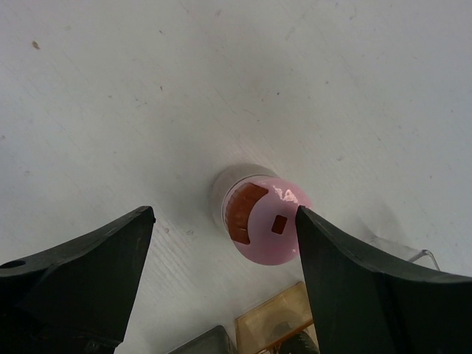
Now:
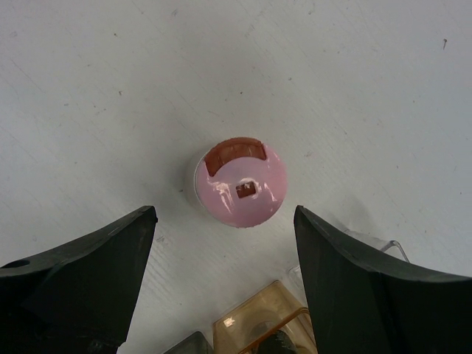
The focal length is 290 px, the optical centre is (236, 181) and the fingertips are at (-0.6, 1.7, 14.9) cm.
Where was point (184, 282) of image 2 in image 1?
[210, 276]
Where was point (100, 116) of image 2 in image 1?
[141, 109]
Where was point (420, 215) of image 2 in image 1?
[451, 228]
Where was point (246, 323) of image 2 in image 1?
[268, 321]
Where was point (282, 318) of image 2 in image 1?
[305, 320]
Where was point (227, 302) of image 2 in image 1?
[250, 299]
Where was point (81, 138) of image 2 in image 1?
[121, 129]
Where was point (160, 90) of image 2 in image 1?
[199, 87]
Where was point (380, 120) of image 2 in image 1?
[415, 128]
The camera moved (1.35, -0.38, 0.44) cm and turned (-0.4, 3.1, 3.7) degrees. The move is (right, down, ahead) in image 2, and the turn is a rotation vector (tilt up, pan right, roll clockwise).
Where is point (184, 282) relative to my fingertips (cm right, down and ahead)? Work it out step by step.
In image 1: (210, 276)
Lens distortion: small
With the camera's turn undone = (210, 276) rotated by (0.4, -3.1, -3.7) degrees = (200, 276)
Disparity in x = 200 − 184 = 16 px
Pixels from centre = 200 − 236 = -36 px
Depth = (focal length × move right − pixels from centre × move ahead) / disparity = (290 × 1.35 − (-36) × 0.44) / 16 = (391.5 − (-15.84)) / 16 = 407.34 / 16 = 25.5 cm
Right of the camera = (x − centre x) × depth / focal length = (184 − 236) × 25.5 / 290 = -4.6 cm
Down from the camera = (y − centre y) × depth / focal length = (282 − 181) × 25.5 / 290 = 8.9 cm
Offset = (right, down, depth) − fingertips = (-4.6, 8.9, 25.5) − (-0.6, 1.7, 14.9) = (-4.0, 7.2, 10.6) cm
Between the fingers? no
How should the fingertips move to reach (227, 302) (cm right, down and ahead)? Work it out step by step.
In image 1: (250, 299)
Lens distortion: small
With the camera's turn undone = (250, 299) rotated by (0.4, -3.1, -3.7) degrees = (242, 296)
Disparity in x = 242 − 227 = 15 px
Pixels from centre = 242 − 236 = 6 px
Depth = (focal length × move right − pixels from centre × move ahead) / disparity = (290 × 1.35 − 6 × 0.44) / 15 = (391.5 − 2.64) / 15 = 388.86 / 15 = 25.9 cm
Right of the camera = (x − centre x) × depth / focal length = (227 − 236) × 25.9 / 290 = -0.8 cm
Down from the camera = (y − centre y) × depth / focal length = (302 − 181) × 25.9 / 290 = 10.8 cm
Offset = (right, down, depth) − fingertips = (-0.8, 10.8, 25.9) − (-0.6, 1.7, 14.9) = (-0.2, 9.1, 11.0) cm
Between the fingers? no
